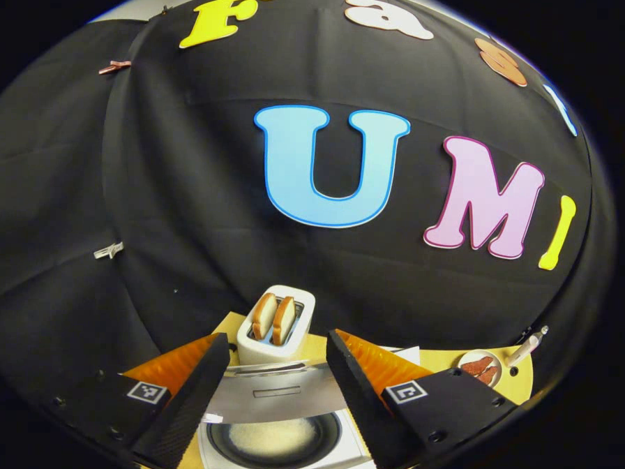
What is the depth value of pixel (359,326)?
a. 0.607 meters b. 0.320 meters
a
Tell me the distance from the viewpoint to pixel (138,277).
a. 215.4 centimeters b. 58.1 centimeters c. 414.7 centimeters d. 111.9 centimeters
b
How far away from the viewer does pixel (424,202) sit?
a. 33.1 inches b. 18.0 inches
b
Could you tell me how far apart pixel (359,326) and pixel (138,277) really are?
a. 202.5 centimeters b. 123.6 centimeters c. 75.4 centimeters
c
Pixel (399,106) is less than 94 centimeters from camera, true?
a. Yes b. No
a
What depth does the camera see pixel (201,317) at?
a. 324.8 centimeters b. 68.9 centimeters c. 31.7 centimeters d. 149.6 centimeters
b
